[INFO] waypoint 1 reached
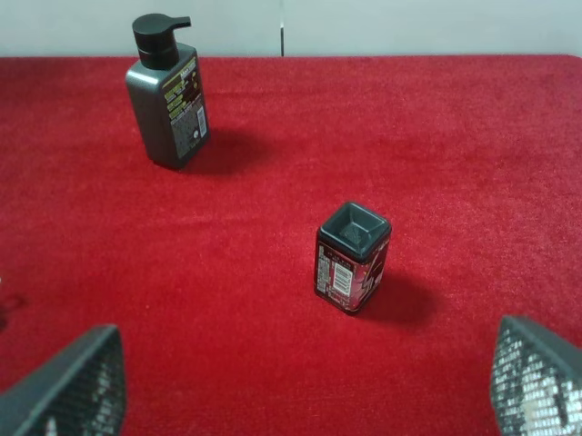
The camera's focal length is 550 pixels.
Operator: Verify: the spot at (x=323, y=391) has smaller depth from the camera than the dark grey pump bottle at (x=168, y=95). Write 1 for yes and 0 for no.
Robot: 1
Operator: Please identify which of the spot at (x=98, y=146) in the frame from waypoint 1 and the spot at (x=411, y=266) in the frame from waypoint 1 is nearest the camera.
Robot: The spot at (x=411, y=266) in the frame from waypoint 1
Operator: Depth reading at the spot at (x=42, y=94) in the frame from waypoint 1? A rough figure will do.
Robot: Roughly 24 in
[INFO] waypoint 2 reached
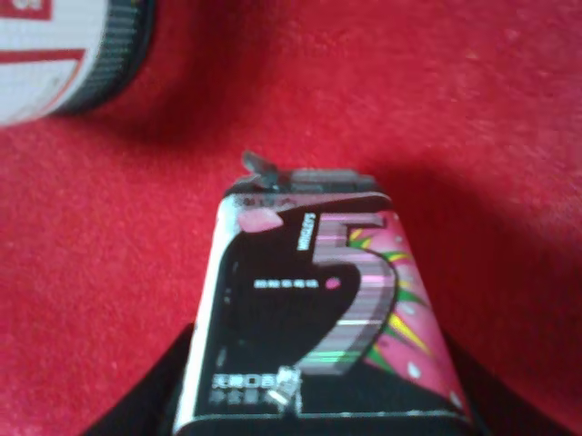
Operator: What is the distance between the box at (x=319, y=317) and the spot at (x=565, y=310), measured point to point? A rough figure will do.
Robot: Roughly 5 in
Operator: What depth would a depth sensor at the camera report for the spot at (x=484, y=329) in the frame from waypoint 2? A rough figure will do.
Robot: Roughly 8 in
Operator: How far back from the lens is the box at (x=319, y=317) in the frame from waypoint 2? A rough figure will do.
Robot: Roughly 3 in
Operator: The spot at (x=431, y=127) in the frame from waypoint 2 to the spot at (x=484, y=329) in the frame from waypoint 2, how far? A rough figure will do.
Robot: Roughly 3 in
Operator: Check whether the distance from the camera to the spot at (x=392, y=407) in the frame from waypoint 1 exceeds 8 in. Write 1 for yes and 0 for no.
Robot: 1
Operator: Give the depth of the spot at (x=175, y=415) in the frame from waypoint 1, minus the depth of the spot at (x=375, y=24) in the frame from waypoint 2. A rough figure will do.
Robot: 8 in
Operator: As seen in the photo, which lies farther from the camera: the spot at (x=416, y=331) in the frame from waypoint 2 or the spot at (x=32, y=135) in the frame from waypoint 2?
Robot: The spot at (x=32, y=135) in the frame from waypoint 2
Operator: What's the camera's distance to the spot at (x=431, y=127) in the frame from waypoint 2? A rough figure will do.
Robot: Roughly 7 in
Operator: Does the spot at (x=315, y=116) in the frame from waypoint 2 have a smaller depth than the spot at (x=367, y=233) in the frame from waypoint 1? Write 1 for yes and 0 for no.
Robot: 1
